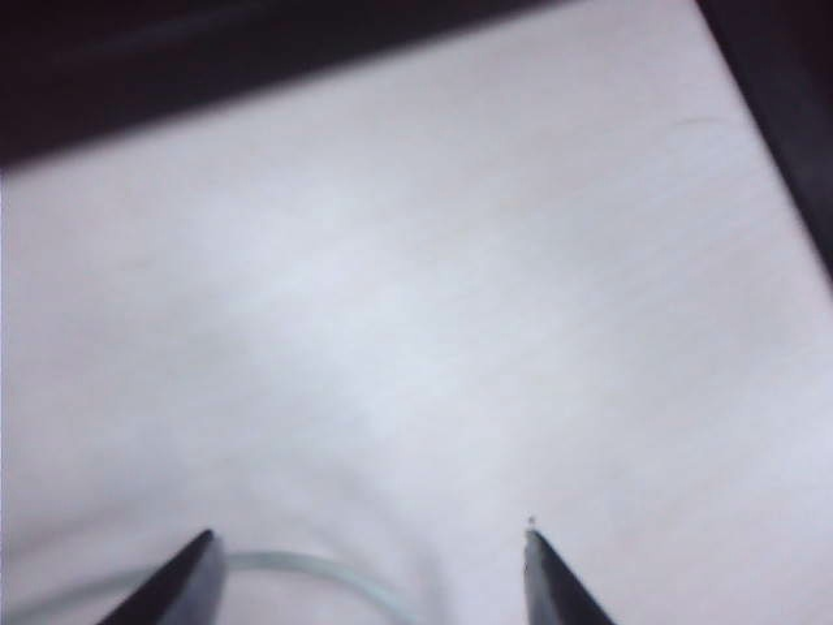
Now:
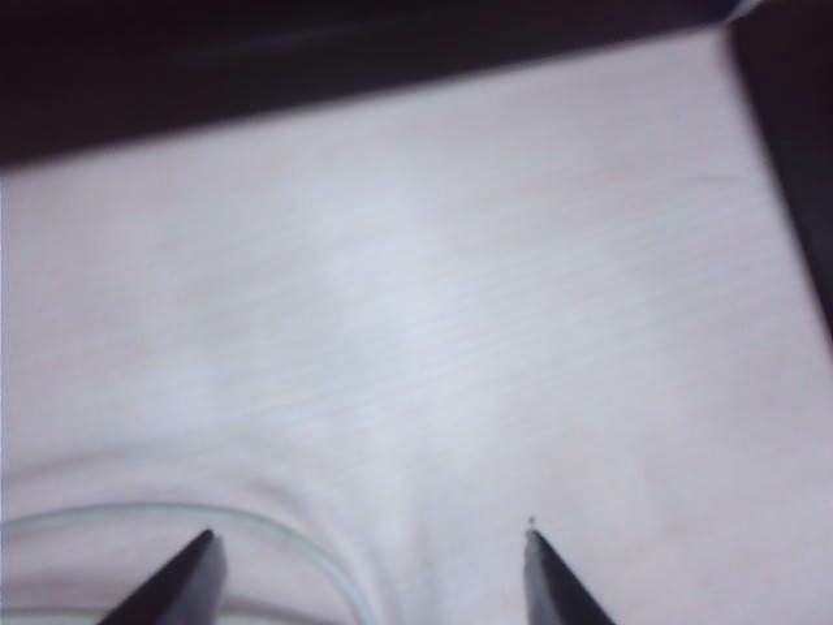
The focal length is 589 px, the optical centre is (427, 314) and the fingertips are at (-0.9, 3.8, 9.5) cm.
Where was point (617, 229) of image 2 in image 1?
[607, 190]
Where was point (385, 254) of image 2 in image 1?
[371, 248]
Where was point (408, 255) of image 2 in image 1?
[394, 247]
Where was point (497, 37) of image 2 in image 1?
out of view
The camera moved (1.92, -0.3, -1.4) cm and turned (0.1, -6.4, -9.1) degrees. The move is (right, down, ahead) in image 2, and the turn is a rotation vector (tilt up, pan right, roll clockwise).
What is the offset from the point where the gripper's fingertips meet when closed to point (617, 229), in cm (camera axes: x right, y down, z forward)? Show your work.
In image 1: (607, 190)
Lens distortion: small
With the camera's turn undone = (607, 190) rotated by (-0.1, 6.4, 9.1) degrees = (700, 222)
Disparity in x = 700 - 617 = 83 px
Pixels from centre = 700 - 427 = 273 px
Depth = (focal length · move right - pixels from centre · move ahead) / disparity = (589 · 1.92 - 273 · (-1.4)) / 83 = (1130.88 - (-382.2)) / 83 = 1513.08 / 83 = 18.2 cm
Right of the camera = (x - centre x) · depth / focal length = (617 - 427) · 18.2 / 589 = 5.9 cm
Down from the camera = (y - centre y) · depth / focal length = (229 - 314) · 18.2 / 589 = -2.6 cm
From the fingertips = (right, down, depth) - fingertips = (5.9, -2.6, 18.2) - (-0.9, 3.8, 9.5) = (6.8, -6.4, 8.7) cm
Is that point where the fingertips would close? no
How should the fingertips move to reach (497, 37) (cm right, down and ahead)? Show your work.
In image 1: out of view, so can't triangulate
Depth by eye ≈ 16.3 cm
Right of the camera = (x - centre x) · depth / focal length = (497 - 427) · 16.3 / 589 = 1.9 cm
Down from the camera = (y - centre y) · depth / focal length = (37 - 314) · 16.3 / 589 = -7.7 cm
From the fingertips = (right, down, depth) - fingertips = (1.9, -7.7, 16.3) - (-0.9, 3.8, 9.5) = (2.8, -11.5, 6.8) cm
Is that point where the fingertips would close? no
